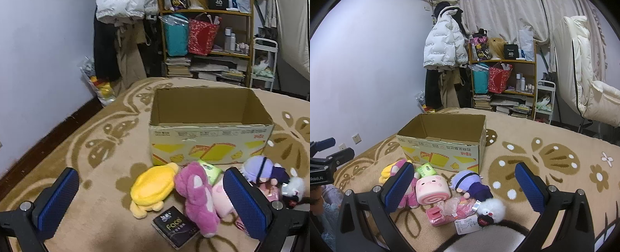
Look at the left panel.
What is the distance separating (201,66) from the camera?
1262mm

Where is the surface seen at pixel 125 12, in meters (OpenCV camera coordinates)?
(-0.166, -0.661, 0.827)

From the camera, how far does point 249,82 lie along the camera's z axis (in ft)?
3.751

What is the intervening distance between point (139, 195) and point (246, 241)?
20.2cm

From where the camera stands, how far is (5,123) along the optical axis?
754mm

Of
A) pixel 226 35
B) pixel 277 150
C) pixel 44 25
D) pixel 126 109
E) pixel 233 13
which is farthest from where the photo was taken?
pixel 226 35

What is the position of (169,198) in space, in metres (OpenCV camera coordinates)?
(0.027, 0.134, 0.293)

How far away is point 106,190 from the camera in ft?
1.018

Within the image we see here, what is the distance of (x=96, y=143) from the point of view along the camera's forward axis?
44.6 centimetres

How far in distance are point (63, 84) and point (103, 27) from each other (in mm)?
516

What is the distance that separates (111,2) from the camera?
769 mm

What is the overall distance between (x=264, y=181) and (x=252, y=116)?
0.556 ft

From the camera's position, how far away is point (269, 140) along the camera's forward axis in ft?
1.235

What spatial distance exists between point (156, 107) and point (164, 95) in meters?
0.037

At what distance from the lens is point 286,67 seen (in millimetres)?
1131

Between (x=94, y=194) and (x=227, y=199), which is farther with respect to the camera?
(x=94, y=194)

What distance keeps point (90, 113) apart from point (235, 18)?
4.901 feet

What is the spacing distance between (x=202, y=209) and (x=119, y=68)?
3.996 ft

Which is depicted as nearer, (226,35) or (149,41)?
(226,35)

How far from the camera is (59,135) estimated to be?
1177 millimetres

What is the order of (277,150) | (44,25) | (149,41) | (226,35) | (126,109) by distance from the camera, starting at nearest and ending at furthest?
1. (277,150)
2. (126,109)
3. (44,25)
4. (226,35)
5. (149,41)

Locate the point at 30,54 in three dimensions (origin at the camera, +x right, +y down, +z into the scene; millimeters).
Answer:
(-800, -453, 811)
